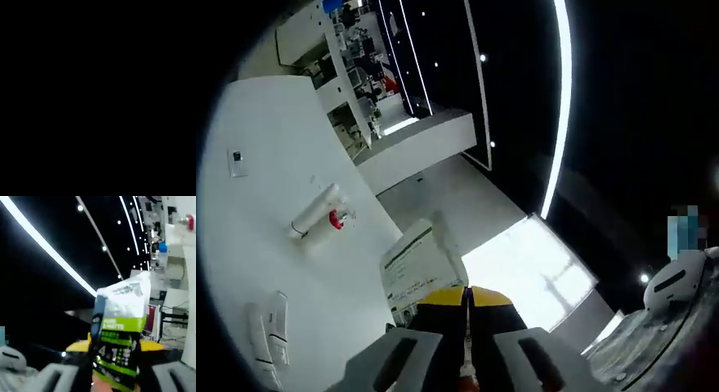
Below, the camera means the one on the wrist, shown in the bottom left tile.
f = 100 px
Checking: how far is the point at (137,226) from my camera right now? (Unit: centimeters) 463.6 cm, roughly.
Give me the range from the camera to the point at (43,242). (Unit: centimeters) Its depth is about 143.5 cm.
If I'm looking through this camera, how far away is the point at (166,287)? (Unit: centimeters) Its depth is about 379.0 cm.
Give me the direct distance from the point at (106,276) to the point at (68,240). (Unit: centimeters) About 197.8 cm.
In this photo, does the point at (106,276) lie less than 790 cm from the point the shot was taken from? Yes.
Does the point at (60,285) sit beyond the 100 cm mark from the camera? Yes.
